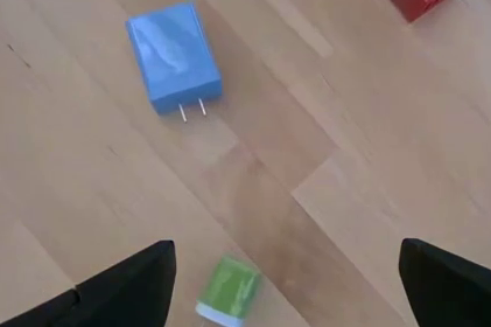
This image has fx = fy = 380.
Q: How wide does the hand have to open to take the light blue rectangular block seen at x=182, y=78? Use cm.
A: 4.3
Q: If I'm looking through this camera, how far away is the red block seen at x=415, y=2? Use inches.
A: 10.1
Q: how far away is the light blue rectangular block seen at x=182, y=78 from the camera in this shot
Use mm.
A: 230
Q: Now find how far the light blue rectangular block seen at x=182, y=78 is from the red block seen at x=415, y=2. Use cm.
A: 16.8
